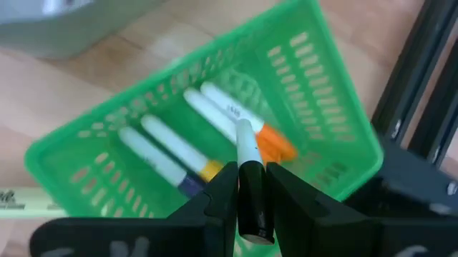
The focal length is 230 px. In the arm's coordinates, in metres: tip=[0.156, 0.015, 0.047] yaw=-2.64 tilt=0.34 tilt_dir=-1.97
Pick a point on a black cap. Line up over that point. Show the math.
Black cap: pixel (249, 178)
Going straight down, the gripper lands at: (252, 168)
Offset right in the image ~ -0.006 m
Offset up in the image ~ 0.001 m
Image right, in the arm's axes = (cos(yaw), sin(yaw)) = (cos(-2.64), sin(-2.64)) = (-0.877, -0.481)
Image up, in the arm's axes = (-sin(yaw), cos(yaw)) = (0.481, -0.877)
Move = offset right * image right + offset up * image up = -0.006 * (-0.877, -0.481) + 0.001 * (0.481, -0.877) = (0.006, 0.002) m
Target = tip + move = (0.156, 0.015) + (0.006, 0.002) = (0.162, 0.017) m
Length of the move = sqrt(0.006**2 + 0.002**2) = 0.006 m
Lined up to begin with (within 0.02 m)? 0.006 < 0.02, so yes
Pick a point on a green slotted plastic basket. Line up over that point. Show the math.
Green slotted plastic basket: pixel (314, 85)
Going straight down, the gripper lands at: (252, 168)
Offset right in the image ~ 0.054 m
Offset up in the image ~ 0.040 m
Image right, in the arm's axes = (cos(yaw), sin(yaw)) = (cos(-2.64), sin(-2.64)) = (-0.877, -0.481)
Image up, in the arm's axes = (-sin(yaw), cos(yaw)) = (0.481, -0.877)
Move = offset right * image right + offset up * image up = 0.054 * (-0.877, -0.481) + 0.040 * (0.481, -0.877) = (-0.028, -0.061) m
Target = tip + move = (0.156, 0.015) + (-0.028, -0.061) = (0.128, -0.046) m
Length of the move = sqrt((-0.028)**2 + (-0.061)**2) = 0.067 m
Lined up to begin with (within 0.02 m)? 0.067 >= 0.02, so no
